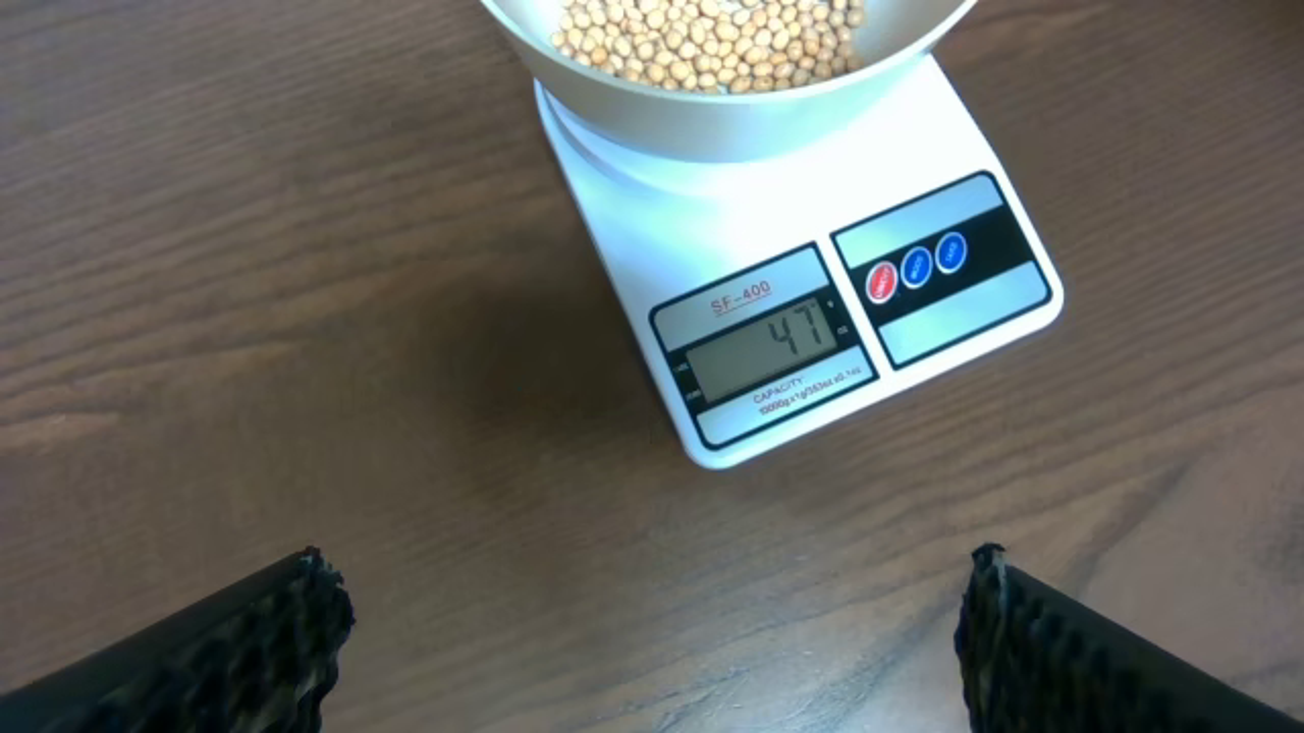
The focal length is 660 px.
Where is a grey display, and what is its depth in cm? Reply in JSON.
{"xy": [781, 339], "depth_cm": 23.6}
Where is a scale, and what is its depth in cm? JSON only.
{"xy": [826, 267], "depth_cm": 24.0}
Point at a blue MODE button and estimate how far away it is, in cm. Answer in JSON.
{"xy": [952, 247], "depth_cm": 24.2}
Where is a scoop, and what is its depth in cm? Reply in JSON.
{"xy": [722, 129], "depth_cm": 17.9}
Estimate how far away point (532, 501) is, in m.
0.242
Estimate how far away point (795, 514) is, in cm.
23.9
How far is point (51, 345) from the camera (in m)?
0.262
